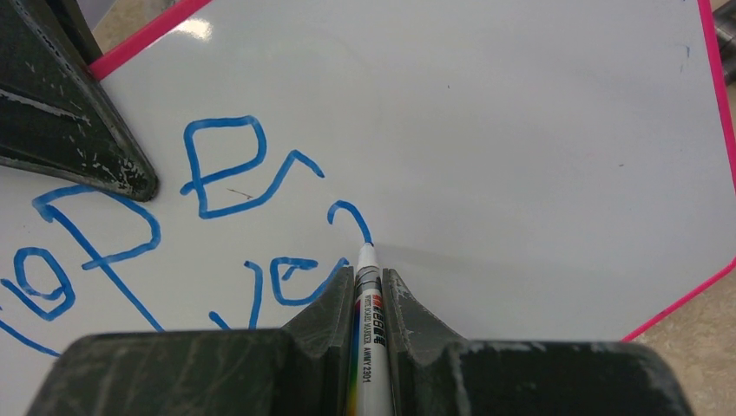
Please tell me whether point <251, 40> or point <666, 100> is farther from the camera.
point <666, 100>
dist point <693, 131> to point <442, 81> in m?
about 0.138 m
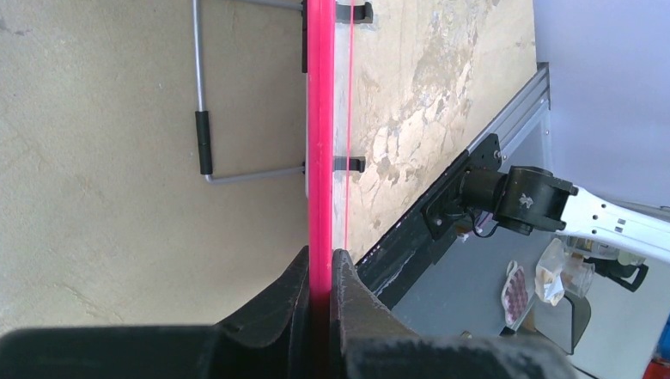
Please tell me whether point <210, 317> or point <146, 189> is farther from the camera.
point <210, 317>
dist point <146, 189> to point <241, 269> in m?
about 0.121 m
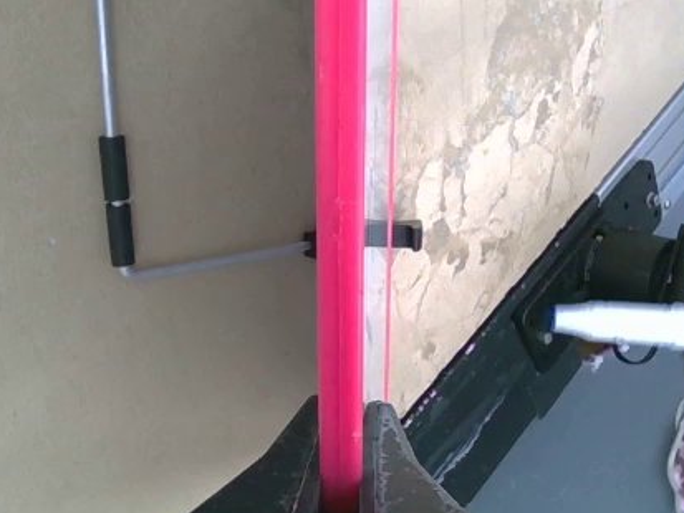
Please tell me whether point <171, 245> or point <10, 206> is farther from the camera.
point <171, 245>
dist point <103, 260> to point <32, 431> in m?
about 0.078 m
